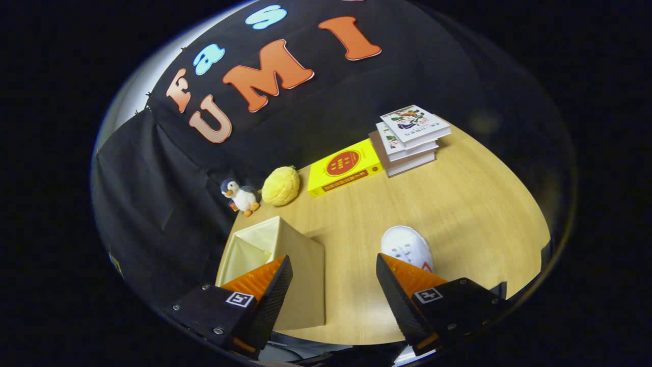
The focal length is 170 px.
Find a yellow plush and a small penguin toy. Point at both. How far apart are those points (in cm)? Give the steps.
Yellow plush: pixel (281, 182), depth ≈ 61.8 cm
Small penguin toy: pixel (241, 195), depth ≈ 74.1 cm
Difference across the image ≈ 26.3 cm
Depth difference = 74.1 − 61.8 = 12.3 cm
Distance = √(difference across the image² + depth difference²) = √(26.3² + 12.3²) = 29.0 cm
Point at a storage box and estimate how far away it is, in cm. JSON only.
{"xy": [268, 240], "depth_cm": 39.4}
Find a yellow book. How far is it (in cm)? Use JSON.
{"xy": [352, 163], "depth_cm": 56.9}
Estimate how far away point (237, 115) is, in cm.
70.2
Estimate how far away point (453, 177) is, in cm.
36.1
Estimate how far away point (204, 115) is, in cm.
67.5
